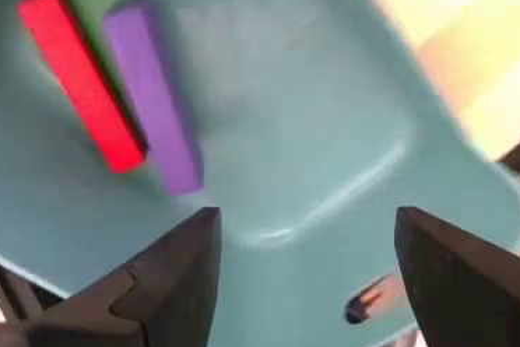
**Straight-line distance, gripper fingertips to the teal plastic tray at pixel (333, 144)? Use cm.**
12.9

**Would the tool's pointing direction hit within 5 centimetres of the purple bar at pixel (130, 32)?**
No.

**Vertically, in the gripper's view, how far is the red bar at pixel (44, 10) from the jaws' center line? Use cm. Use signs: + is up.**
4.8

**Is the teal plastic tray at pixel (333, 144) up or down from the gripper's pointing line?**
down

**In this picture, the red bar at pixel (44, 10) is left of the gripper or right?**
left

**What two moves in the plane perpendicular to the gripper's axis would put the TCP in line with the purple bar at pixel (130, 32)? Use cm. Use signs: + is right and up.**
-5.5, 4.1

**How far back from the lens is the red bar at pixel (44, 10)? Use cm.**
15.8

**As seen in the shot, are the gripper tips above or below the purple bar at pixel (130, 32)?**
Below.

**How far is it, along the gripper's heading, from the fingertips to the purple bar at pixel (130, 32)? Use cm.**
6.0

